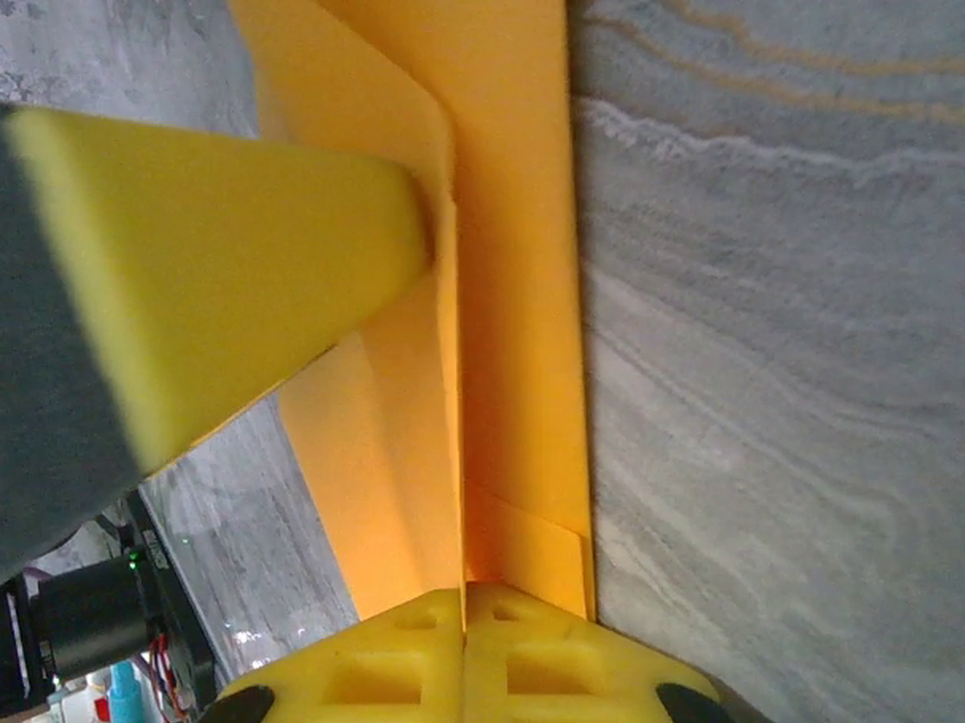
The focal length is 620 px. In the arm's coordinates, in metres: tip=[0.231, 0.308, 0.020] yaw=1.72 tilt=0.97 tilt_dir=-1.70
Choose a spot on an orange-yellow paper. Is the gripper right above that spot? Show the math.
Orange-yellow paper: pixel (436, 428)
Going straight down, the gripper lands at: (497, 603)
Gap right in the image ≈ -0.010 m
Gap up in the image ≈ 0.027 m
Image right, in the arm's axes = (cos(yaw), sin(yaw)) = (cos(1.72), sin(1.72)) = (-0.149, 0.989)
Image up, in the arm's axes = (-sin(yaw), cos(yaw)) = (-0.989, -0.149)
Move = gap right * image right + gap up * image up = -0.010 * (-0.149, 0.989) + 0.027 * (-0.989, -0.149) = (-0.025, -0.014) m
New position = tip + move = (0.231, 0.308) + (-0.025, -0.014) = (0.206, 0.294) m
Length of the move = sqrt((-0.025)^2 + (-0.014)^2) = 0.029 m
Lined up (within 0.02 m)? 0.029 >= 0.02, so no
